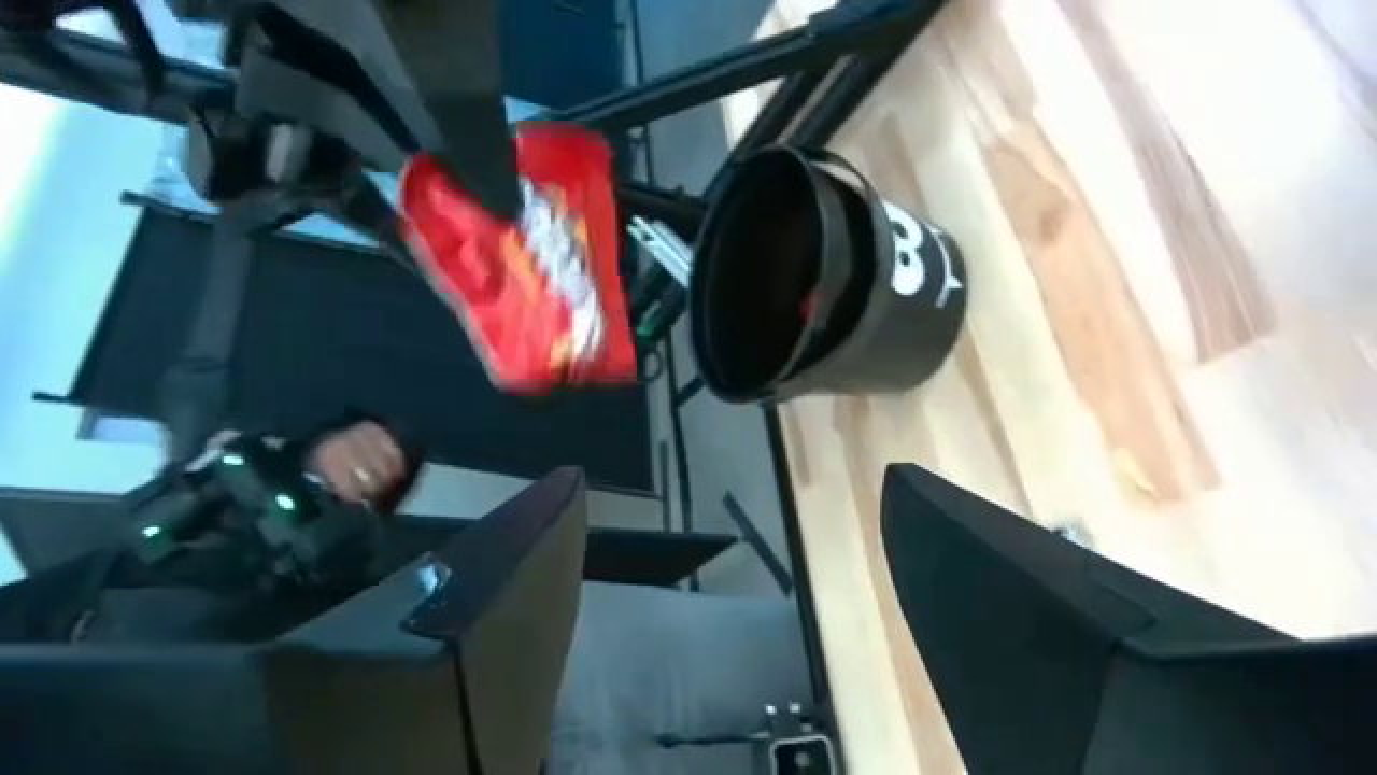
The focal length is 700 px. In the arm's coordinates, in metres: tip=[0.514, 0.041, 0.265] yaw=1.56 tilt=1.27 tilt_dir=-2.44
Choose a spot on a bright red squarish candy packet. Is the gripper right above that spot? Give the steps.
Bright red squarish candy packet: pixel (523, 276)
Going straight down, the gripper lands: right of the image
Error right in the image ≈ -0.067 m
Error up in the image ≈ 0.075 m
Image right, in the arm's axes = (cos(yaw), sin(yaw)) = (cos(1.56), sin(1.56)) = (0.011, 1.000)
Image up, in the arm's axes = (-sin(yaw), cos(yaw)) = (-1.000, 0.011)
Move = error right * image right + error up * image up = -0.067 * (0.011, 1.000) + 0.075 * (-1.000, 0.011) = (-0.076, -0.066) m
New position = tip + move = (0.514, 0.041) + (-0.076, -0.066) = (0.438, -0.025) m
Length of the move = sqrt((-0.076)^2 + (-0.066)^2) = 0.101 m
Lined up (within 0.02 m)? 0.101 >= 0.02, so no
